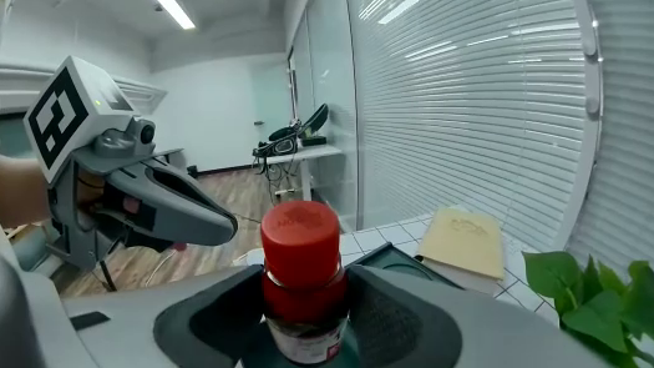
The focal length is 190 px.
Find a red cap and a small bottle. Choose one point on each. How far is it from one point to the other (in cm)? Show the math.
Red cap: at (299, 232), depth ≈ 6.8 cm
Small bottle: at (305, 283), depth ≈ 6.8 cm
Gap in the image plane ≈ 2.2 cm
Depth gap = 6.8 - 6.8 = 0.0 cm
Total distance = sqrt(gap in the image plane^2 + depth gap^2) = sqrt(2.2^2 + 0.0^2) = 2.2 cm
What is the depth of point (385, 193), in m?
1.00
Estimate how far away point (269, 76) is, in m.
3.83
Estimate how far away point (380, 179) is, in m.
1.03
